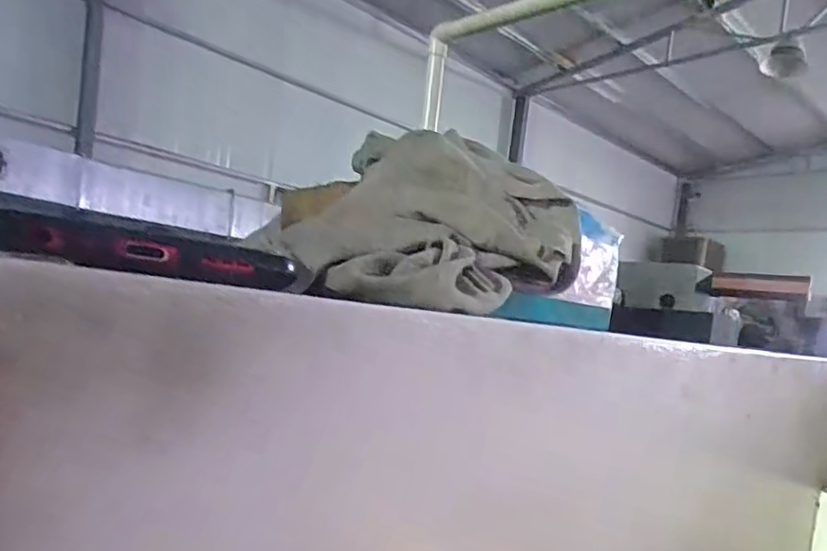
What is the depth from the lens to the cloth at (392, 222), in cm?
23.6
